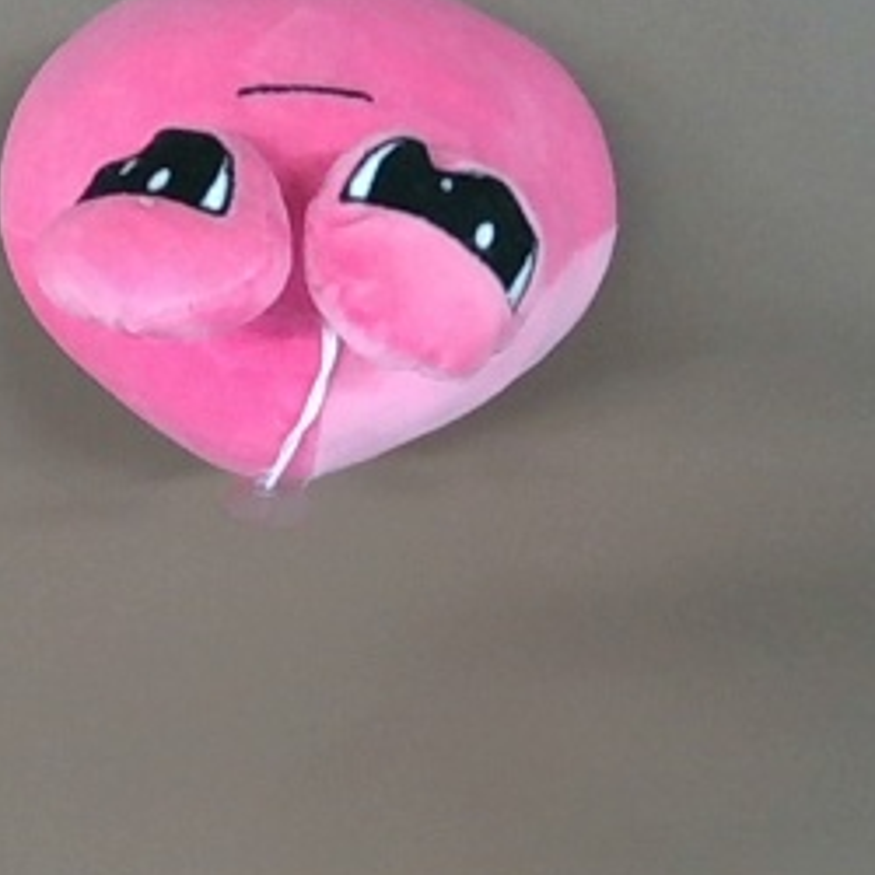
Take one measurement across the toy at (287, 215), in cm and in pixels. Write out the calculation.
Actual size ≈ 14.7 cm
Endpoints: (112, 391), (486, 17)
Size in pixels = √((486 − 112)² + (391 − 17)²) = 529 px
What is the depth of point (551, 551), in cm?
52.5
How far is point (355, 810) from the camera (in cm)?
56.6
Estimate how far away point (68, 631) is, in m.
0.540
